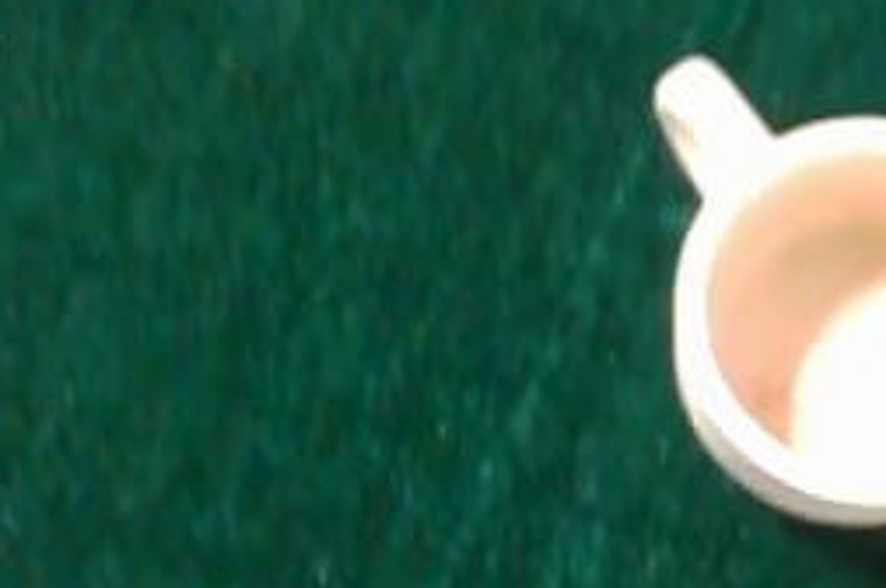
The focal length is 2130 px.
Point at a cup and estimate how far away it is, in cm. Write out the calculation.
Pixel: (870, 302)
Opposite edges: (857, 116), (885, 524)
Span in the image = √((885 − 857)² + (524 − 116)²) = 409 px
Physical span ≈ 5.8 cm
Depth = focal length × physical span ÷ span in the image = 2130 × 5.8 ÷ 409 = 30.2 cm
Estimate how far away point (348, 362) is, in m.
0.34
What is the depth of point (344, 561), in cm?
32.8
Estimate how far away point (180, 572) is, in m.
0.33
